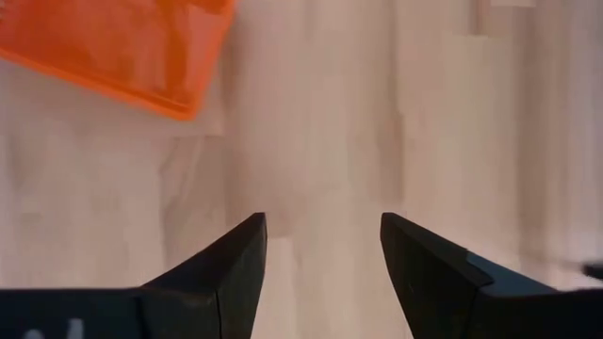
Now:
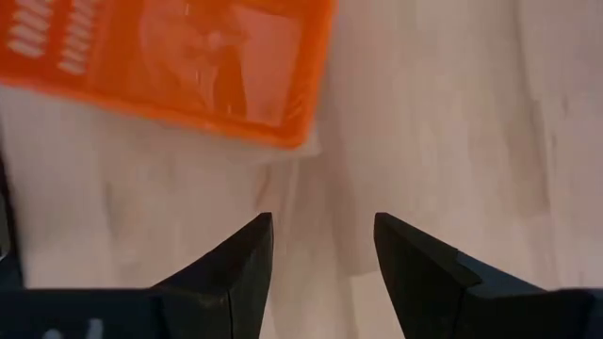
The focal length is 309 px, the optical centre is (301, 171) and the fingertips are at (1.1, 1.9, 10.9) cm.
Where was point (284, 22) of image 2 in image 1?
[201, 11]
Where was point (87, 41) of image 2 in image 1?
out of view
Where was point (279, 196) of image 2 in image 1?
[183, 166]
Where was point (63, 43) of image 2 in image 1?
out of view
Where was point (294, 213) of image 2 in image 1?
[195, 180]
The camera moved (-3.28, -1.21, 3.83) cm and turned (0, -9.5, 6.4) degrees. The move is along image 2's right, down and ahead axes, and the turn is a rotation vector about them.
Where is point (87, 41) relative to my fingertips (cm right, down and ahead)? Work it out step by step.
Match in image 1: out of view, so can't triangulate
Depth: about 17.6 cm
Right of the camera: about -12.4 cm
Down from the camera: about -7.5 cm
Offset = (right, down, depth) - fingertips = (-12.4, -7.5, 17.6) - (1.1, 1.9, 10.9) = (-13.5, -9.4, 6.7) cm
If I closed now, would that point be between the fingertips? no
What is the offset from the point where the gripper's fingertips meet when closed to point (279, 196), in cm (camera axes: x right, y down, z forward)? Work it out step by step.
Match in image 1: (183, 166)
Lens distortion: small
With the camera's turn undone = (183, 166) rotated by (0, 9.5, -6.4) degrees = (239, 176)
Shift in x = 239 - 279 = -40 px
Pixels from centre = 239 - 301 = -62 px
Depth = (focal length * move right - pixels from centre * move ahead) / shift = (309 * (-3.28) - (-62) * 3.83) / (-40) = (-1013.52 - (-237.46)) / (-40) = -776.06 / (-40) = 19.4 cm
Right of the camera = (x - centre x) * depth / focal length = (279 - 301) * 19.4 / 309 = -1.4 cm
Down from the camera = (y - centre y) * depth / focal length = (196 - 171) * 19.4 / 309 = 1.6 cm
Offset = (right, down, depth) - fingertips = (-1.4, 1.6, 19.4) - (1.1, 1.9, 10.9) = (-2.5, -0.3, 8.5) cm
If I closed now, would that point be between the fingertips? no
